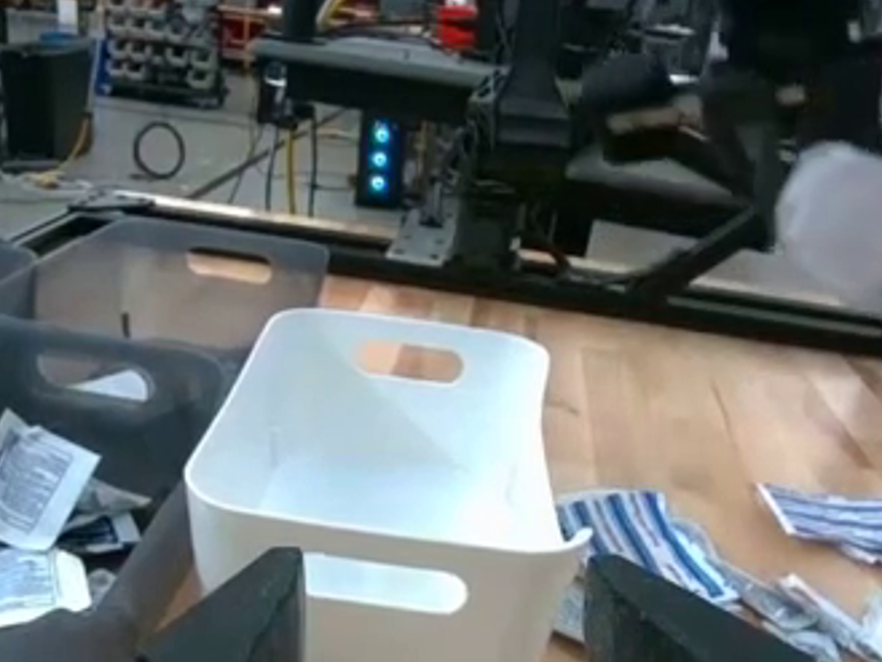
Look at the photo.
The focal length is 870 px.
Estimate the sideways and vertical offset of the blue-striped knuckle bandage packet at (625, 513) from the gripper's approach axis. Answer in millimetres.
112 millimetres right, then 125 millimetres down
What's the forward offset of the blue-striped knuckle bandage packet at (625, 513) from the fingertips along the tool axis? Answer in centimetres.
~29.1 centimetres
